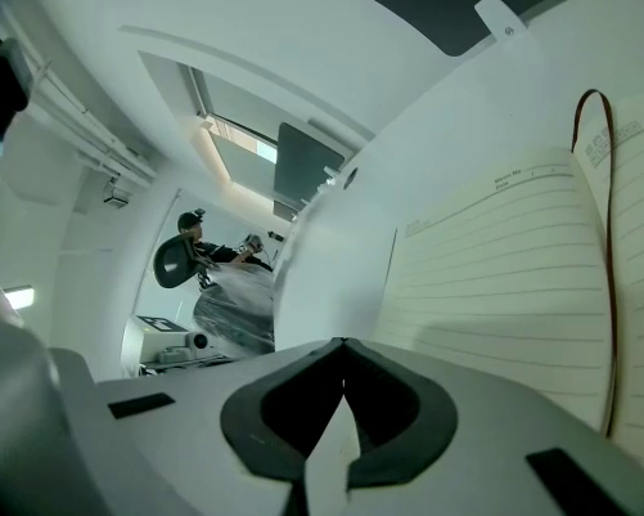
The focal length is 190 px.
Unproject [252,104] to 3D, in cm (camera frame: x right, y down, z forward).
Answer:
(-39.8, -81.5, 85.4)

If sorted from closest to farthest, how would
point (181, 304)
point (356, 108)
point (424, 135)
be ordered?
point (424, 135), point (356, 108), point (181, 304)

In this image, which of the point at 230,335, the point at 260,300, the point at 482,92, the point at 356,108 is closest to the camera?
the point at 482,92

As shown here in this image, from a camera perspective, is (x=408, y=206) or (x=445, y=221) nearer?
(x=445, y=221)

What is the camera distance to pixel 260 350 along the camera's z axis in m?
0.72

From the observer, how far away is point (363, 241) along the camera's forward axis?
28.5 centimetres

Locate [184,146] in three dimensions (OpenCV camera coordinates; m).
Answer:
(-1.153, -0.884, 1.289)

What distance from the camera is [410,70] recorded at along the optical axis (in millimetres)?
277

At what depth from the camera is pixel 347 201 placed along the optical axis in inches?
17.32

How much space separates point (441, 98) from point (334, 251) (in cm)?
32.9

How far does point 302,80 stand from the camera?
42.6cm

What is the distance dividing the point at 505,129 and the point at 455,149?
0.189ft

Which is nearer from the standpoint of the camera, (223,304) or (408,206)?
(408,206)

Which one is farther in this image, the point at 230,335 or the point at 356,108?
the point at 230,335

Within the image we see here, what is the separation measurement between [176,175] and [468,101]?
308.1cm

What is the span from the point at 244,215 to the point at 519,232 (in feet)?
8.81

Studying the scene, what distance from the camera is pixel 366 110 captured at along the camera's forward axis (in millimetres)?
448

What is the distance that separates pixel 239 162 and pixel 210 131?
0.46m

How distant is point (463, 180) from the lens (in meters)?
0.14

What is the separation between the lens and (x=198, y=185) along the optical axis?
227.8 centimetres

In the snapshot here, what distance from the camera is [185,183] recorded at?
2.23 metres

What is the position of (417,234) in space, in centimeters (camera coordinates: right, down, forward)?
(9.4, -2.2, 17.7)

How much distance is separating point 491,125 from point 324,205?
59.1cm
